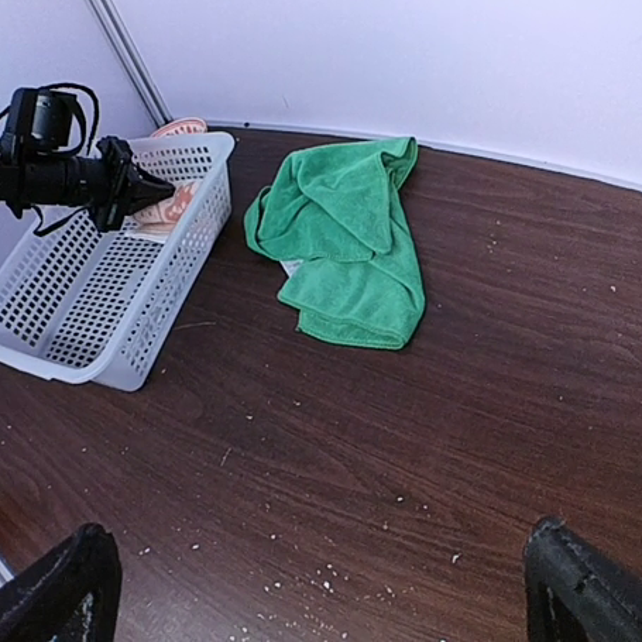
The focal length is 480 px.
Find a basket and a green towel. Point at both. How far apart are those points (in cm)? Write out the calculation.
Basket: at (81, 306), depth ≈ 58.8 cm
Green towel: at (330, 212), depth ≈ 51.8 cm
Offset in the image plane ≈ 34.5 cm
Depth offset = 58.8 - 51.8 = 7.0 cm
Straight-line distance = √(offset in the image plane² + depth offset²) = √(34.5² + 7.0²) = 35.2 cm
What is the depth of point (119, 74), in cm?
78.4
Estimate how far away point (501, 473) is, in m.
0.35
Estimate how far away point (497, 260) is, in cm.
47.0
